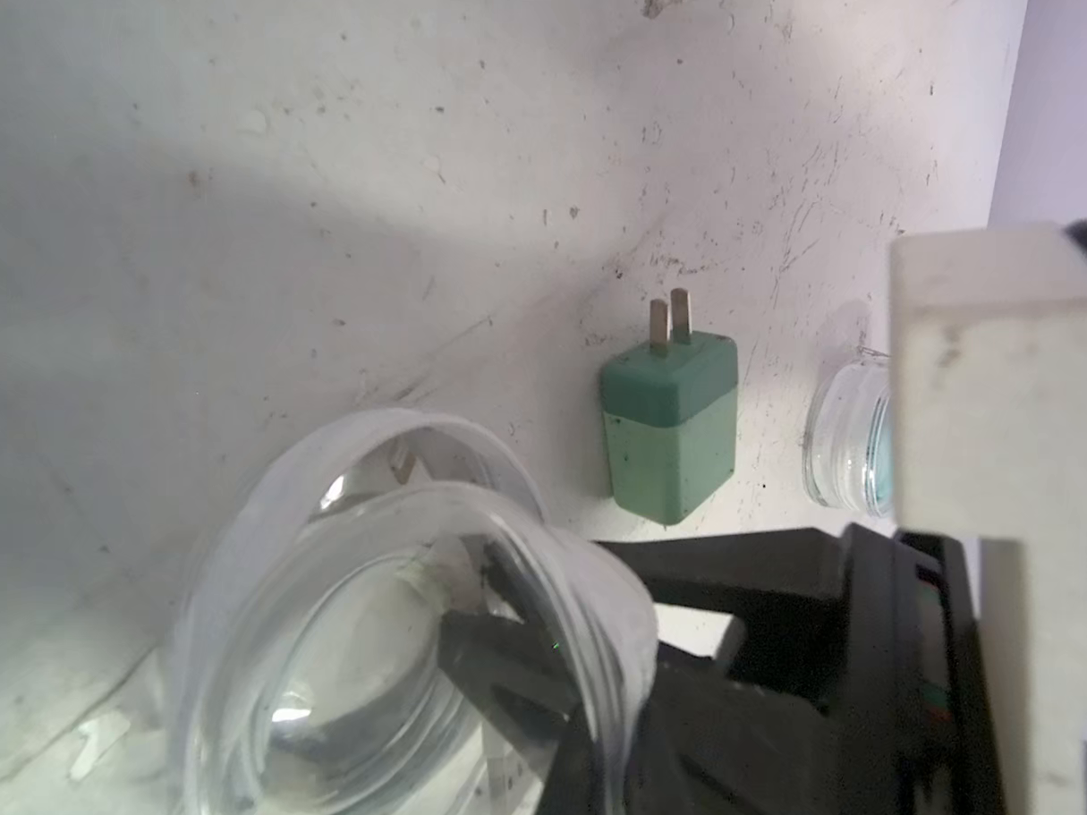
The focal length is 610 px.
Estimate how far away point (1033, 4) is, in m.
0.62
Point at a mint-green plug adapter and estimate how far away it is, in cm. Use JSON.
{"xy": [669, 433], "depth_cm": 16.7}
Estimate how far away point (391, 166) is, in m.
0.12
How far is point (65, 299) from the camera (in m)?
0.09
